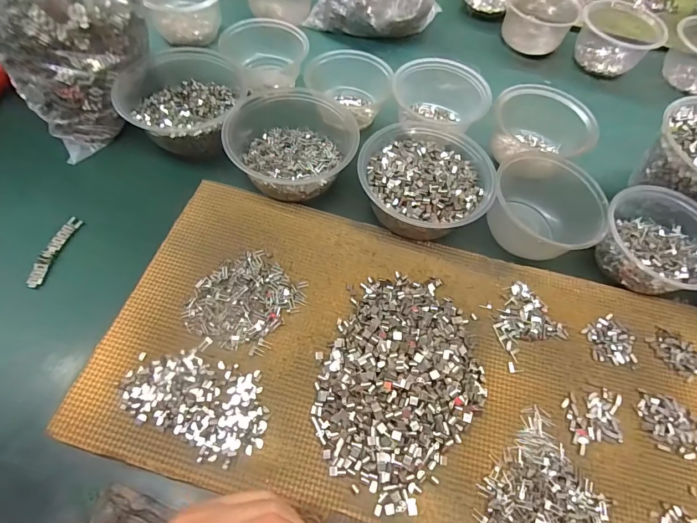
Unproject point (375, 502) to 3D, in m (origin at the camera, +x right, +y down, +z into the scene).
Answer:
(0.019, 0.175, 0.281)

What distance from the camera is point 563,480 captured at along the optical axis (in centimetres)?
29.5

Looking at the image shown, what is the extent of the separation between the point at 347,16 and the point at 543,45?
0.295 m

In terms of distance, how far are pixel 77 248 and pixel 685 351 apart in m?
0.581

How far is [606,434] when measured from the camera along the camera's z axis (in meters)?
0.318

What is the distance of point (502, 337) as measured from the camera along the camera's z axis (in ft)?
1.164

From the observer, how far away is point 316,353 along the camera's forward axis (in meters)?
0.331

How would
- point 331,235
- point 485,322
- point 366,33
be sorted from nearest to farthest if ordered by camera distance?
point 485,322
point 331,235
point 366,33

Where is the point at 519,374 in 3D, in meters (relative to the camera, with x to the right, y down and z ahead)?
(0.149, 0.098, 0.339)

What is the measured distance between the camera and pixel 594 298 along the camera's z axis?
1.259 ft

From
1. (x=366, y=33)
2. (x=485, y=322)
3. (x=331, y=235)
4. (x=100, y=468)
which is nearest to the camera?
(x=100, y=468)

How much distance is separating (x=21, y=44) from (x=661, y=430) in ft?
2.150

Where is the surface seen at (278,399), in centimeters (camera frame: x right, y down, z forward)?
(-5.6, 11.2, 31.4)

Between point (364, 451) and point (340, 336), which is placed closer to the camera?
point (364, 451)

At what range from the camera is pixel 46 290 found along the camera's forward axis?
0.356 metres

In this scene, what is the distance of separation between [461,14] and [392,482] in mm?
688

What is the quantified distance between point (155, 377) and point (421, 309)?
0.230m

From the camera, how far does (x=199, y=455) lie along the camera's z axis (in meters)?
0.287

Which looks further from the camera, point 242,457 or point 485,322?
point 485,322

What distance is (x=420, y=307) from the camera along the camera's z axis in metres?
0.354

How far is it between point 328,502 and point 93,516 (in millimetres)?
163

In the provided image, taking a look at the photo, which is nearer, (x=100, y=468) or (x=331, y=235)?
(x=100, y=468)

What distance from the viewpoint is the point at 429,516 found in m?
0.283
